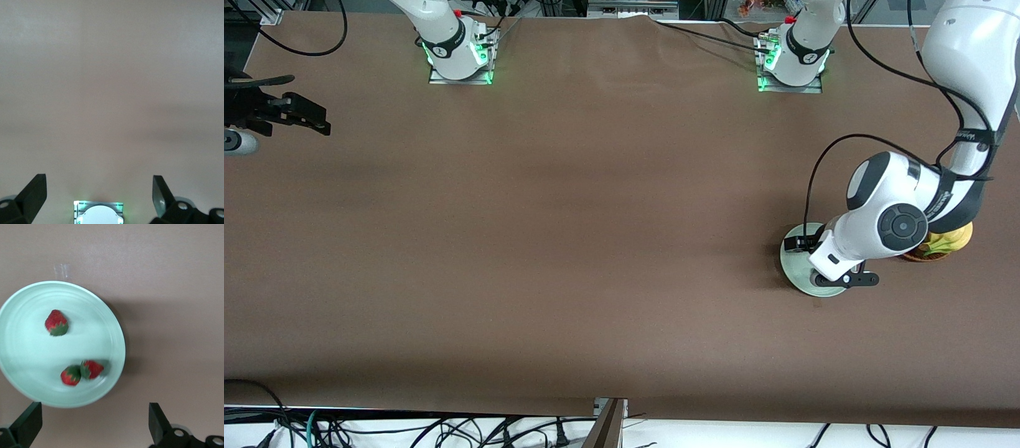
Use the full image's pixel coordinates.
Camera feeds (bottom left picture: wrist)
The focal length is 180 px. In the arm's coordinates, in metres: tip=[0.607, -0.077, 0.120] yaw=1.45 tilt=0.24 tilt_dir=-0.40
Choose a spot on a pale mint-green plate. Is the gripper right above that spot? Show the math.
Pale mint-green plate: at (22, 355)
Where the gripper would land: (105, 352)
Gap right in the image ≈ -0.135 m
Gap up in the image ≈ -0.004 m
Image right, in the arm's axes = (cos(yaw), sin(yaw)) = (cos(1.45), sin(1.45)) = (0.121, 0.993)
Image up, in the arm's axes = (-sin(yaw), cos(yaw)) = (-0.993, 0.121)
Move = gap right × image right + gap up × image up = -0.135 × (0.121, 0.993) + (-0.004) × (-0.993, 0.121) = (-0.012, -0.135) m
New position = tip + move = (0.607, -0.077) + (-0.012, -0.135) = (0.595, -0.212) m
Distance to move = √((-0.012)² + (-0.135)²) = 0.136 m
Lined up (within 0.02 m)? 0.136 ≥ 0.02, so no
